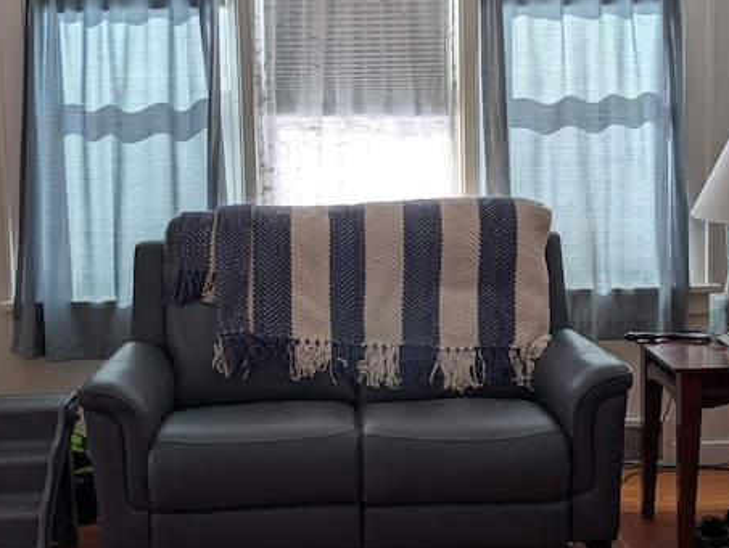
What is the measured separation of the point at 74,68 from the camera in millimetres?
3769

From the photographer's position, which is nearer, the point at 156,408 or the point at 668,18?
the point at 156,408

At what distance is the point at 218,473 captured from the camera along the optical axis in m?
2.89

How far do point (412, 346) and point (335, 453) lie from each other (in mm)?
549

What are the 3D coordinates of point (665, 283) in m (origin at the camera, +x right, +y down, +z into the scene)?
(1.05, 0.03, 3.85)

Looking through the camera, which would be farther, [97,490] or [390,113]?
[390,113]

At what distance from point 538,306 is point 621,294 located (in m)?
0.61

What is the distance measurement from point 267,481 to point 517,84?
1.69 meters

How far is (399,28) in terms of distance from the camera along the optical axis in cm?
379

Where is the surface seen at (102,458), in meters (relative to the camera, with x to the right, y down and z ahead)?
(-0.68, 0.48, 2.91)

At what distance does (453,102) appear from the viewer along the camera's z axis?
12.6ft

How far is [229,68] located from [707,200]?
1.67m

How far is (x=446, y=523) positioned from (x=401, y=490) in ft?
0.50

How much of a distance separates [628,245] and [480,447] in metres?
1.27

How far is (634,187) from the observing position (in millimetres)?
3853

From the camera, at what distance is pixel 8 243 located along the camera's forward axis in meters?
3.88

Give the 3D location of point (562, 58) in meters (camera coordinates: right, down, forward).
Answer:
(0.68, -0.74, 3.79)

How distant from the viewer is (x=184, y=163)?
150 inches

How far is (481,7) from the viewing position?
3768 mm

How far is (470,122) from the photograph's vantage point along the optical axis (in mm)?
3833

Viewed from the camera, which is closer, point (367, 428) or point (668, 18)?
point (367, 428)
